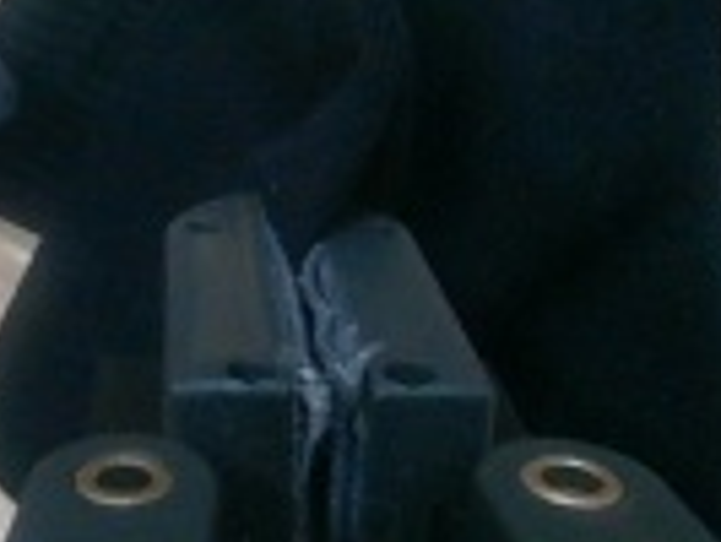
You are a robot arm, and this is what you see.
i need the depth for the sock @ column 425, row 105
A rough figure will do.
It's 143 mm away.
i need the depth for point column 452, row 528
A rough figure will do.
It's 80 mm away.
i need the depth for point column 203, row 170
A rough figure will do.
It's 145 mm away.
